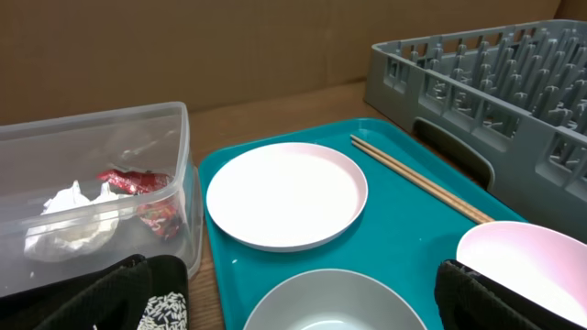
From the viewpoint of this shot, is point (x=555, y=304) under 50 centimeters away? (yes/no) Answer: Yes
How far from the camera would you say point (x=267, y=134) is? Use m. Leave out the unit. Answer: 0.502
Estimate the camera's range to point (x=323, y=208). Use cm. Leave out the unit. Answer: 34.1
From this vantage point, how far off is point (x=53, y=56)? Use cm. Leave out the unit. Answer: 46.9
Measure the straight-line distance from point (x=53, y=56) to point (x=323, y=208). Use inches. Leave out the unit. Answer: 19.3
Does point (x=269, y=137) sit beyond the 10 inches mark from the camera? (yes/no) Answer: Yes
